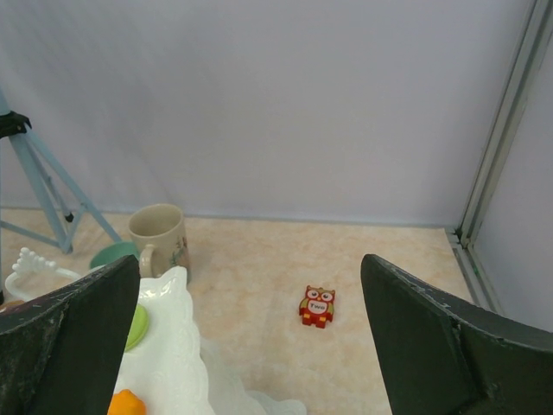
### If a text caption were centered exactly between the owl toy and the beige mug, on which side of the caption would the beige mug be: right or left?
left

### If the robot turned its wrist camera as little as possible so that the beige mug just slipped out of view, would it turn left or right?
right

